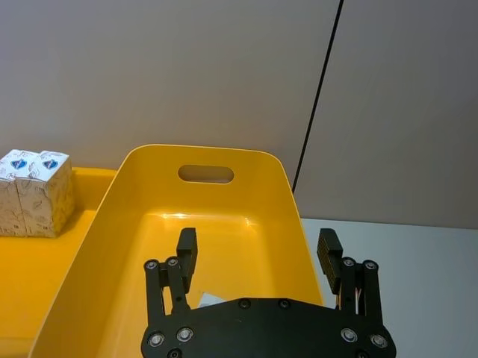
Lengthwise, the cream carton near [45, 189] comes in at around one hundred eleven millimetres.
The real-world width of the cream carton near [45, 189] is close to sixty-eight millimetres.
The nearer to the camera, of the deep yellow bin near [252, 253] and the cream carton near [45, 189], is the cream carton.
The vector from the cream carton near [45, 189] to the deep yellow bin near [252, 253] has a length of two hundred seventy-three millimetres.
